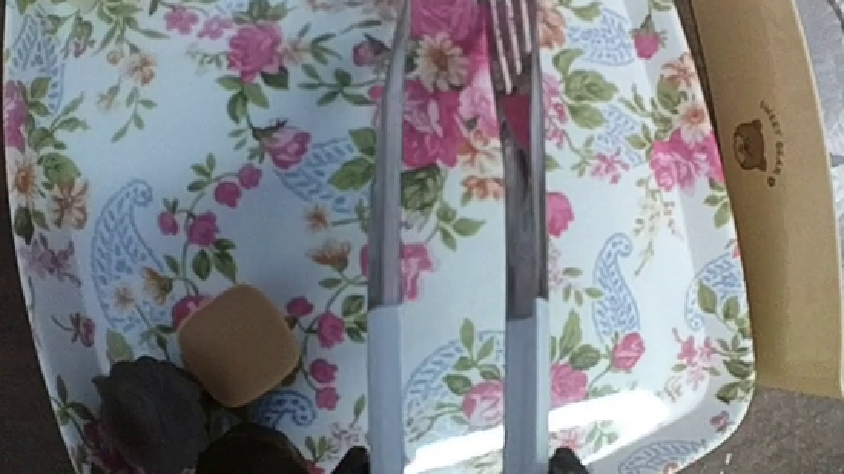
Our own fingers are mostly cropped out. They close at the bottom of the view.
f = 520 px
Laterally, the floral tray located at (189, 137) lies away from the gripper tips by 73 mm left.
The left-right offset of the tan box located at (758, 68) with respect to the end effector is 109 mm right.
Along the tool axis, the tan box located at (758, 68) sits beyond the tool tip by 106 mm.
The gripper's remaining advance to be level with the floral tray located at (189, 137) is 58 mm.
